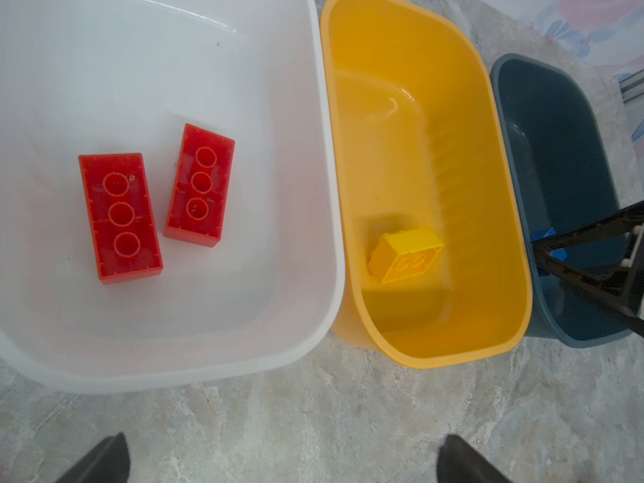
To line up on the yellow tub near column 408, row 84, the camera view shows the gripper should go up.
For the tool tip to get to the white tub near column 148, row 57, move it 0.087 m to the left, 0.101 m up and 0.200 m forward.
To line the gripper up with the yellow tub near column 408, row 84, it needs to move 0.122 m to the right.
In the pointing direction, the distance still to close between the jaws and the single yellow brick is 0.160 m.
